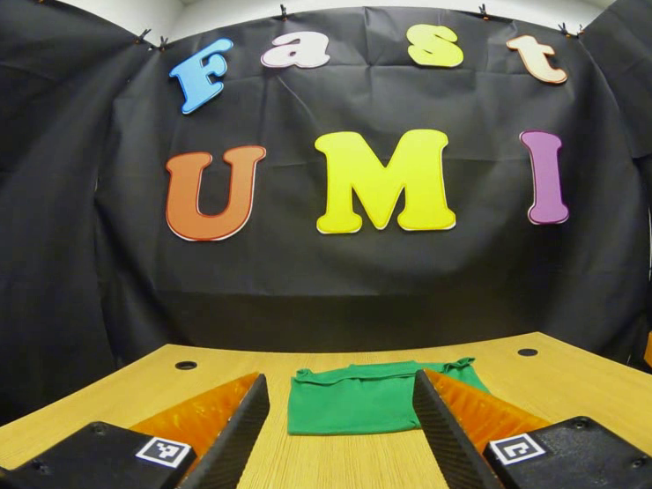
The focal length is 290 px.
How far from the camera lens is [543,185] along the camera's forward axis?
619mm

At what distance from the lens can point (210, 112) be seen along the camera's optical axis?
75.3 centimetres

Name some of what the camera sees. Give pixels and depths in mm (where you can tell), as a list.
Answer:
- green shirt (368, 399): 423 mm
- square black-and-white marker (163, 451)
- black cloth wall (351, 272): 681 mm

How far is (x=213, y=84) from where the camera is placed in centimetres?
75.1

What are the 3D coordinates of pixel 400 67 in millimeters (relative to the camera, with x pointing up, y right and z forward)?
(666, 227, 734)

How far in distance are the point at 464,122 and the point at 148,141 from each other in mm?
981

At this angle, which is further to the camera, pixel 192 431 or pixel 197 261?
pixel 197 261

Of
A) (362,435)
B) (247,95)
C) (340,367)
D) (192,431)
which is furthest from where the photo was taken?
(247,95)

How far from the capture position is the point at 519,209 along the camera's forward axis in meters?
0.651

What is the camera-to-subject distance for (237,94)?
2.482ft

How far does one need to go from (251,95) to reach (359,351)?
0.908 m

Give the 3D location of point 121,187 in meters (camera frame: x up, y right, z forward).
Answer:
(0.212, -0.646, 0.701)

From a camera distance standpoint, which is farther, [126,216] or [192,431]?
[126,216]

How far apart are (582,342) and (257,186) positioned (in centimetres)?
111.2

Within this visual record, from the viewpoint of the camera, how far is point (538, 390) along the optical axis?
334mm

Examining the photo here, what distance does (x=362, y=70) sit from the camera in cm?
73.6

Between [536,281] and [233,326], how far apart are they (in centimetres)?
85.5

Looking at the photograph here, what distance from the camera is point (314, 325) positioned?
678mm
